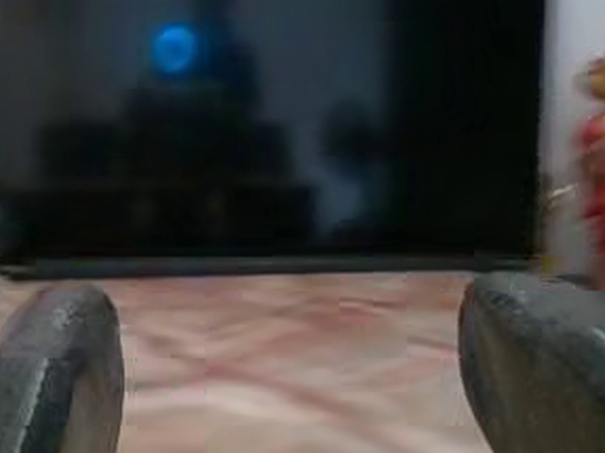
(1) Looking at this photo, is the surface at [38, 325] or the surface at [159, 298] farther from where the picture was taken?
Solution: the surface at [159, 298]
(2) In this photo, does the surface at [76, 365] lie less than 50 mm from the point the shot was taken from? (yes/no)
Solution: no
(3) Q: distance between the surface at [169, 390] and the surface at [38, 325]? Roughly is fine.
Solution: roughly 474 mm
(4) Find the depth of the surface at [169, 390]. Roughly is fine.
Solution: roughly 541 mm
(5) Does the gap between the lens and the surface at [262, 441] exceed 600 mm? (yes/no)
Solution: no
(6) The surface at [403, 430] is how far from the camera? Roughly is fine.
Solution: roughly 485 mm
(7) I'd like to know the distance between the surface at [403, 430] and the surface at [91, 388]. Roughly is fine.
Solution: roughly 426 mm
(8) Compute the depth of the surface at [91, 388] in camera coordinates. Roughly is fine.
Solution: roughly 79 mm
